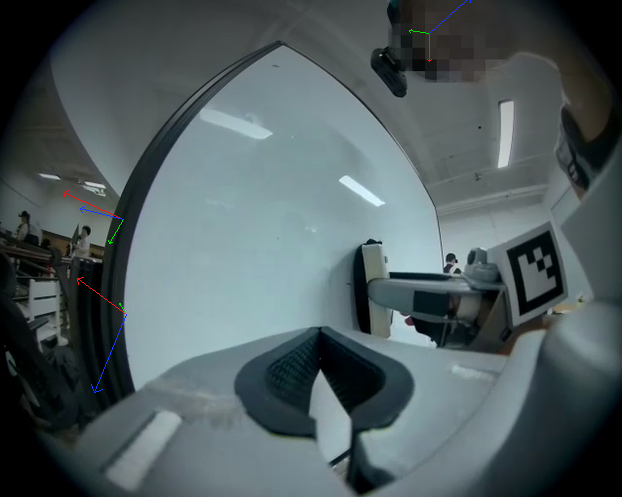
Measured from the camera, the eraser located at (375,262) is 0.15 metres away.
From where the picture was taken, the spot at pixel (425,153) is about 1.52 metres away.
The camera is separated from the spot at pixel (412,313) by 0.11 metres.
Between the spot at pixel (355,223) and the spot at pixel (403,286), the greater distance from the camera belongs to the spot at pixel (355,223).
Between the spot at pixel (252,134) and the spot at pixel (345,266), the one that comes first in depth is the spot at pixel (252,134).
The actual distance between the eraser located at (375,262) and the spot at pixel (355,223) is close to 0.07 metres.
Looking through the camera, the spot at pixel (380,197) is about 0.26 metres away.
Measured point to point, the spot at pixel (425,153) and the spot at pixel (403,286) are 2.46 metres apart.
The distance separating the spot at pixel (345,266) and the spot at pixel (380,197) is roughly 0.18 metres.
